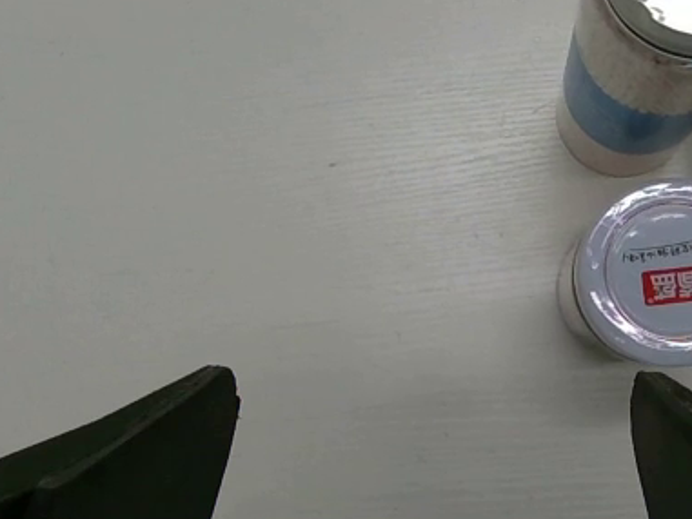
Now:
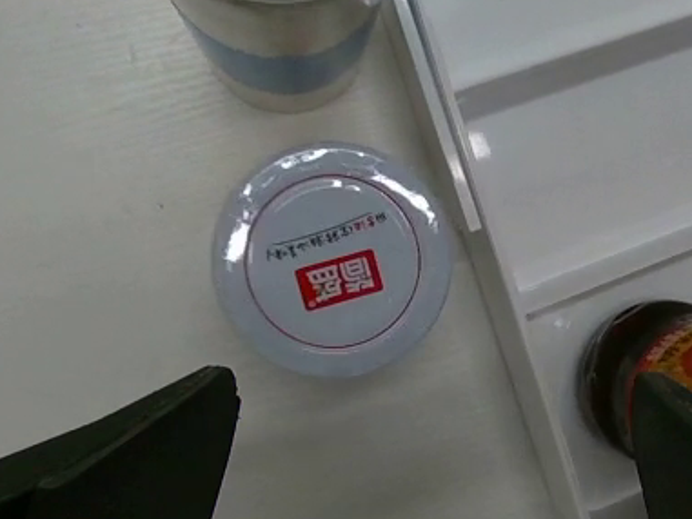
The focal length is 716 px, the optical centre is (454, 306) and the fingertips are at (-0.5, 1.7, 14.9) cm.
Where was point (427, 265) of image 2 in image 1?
out of view
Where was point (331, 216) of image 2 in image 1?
[678, 235]
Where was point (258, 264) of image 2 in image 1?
[615, 263]
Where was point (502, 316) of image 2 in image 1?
out of view
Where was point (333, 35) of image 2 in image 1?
[690, 104]
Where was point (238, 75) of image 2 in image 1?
[595, 132]
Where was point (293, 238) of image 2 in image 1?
[645, 247]
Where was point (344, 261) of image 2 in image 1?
[681, 272]
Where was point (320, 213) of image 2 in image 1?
[670, 231]
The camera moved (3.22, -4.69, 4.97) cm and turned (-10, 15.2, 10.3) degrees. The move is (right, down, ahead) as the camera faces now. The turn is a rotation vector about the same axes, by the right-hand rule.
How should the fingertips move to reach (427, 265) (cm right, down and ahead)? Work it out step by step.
Match in image 1: out of view, so can't triangulate
Estimated depth ~ 18.7 cm
Right of the camera = (x - centre x) * depth / focal length = (427 - 454) * 18.7 / 716 = -0.7 cm
Down from the camera = (y - centre y) * depth / focal length = (265 - 306) * 18.7 / 716 = -1.1 cm
From the fingertips = (right, down, depth) - fingertips = (-0.7, -1.1, 18.7) - (-0.5, 1.7, 14.9) = (-0.2, -2.8, 3.8) cm
Between the fingers? no
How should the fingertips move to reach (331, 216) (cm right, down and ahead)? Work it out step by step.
Match in image 1: (678, 235)
Lens distortion: small
Corrected for the turn = (678, 235) rotated by (10, -15.2, -10.3) degrees = (459, 89)
Shift in x = 459 - 331 = 128 px
Pixels from centre = 459 - 454 = 5 px
Depth = (focal length * move right - pixels from centre * move ahead) / shift = (716 * 3.22 - 5 * 4.97) / 128 = (2305.52 - 24.85) / 128 = 2280.67 / 128 = 17.8 cm
Right of the camera = (x - centre x) * depth / focal length = (331 - 454) * 17.8 / 716 = -3.1 cm
Down from the camera = (y - centre y) * depth / focal length = (216 - 306) * 17.8 / 716 = -2.2 cm
From the fingertips = (right, down, depth) - fingertips = (-3.1, -2.2, 17.8) - (-0.5, 1.7, 14.9) = (-2.6, -3.9, 2.9) cm
Between the fingers? no
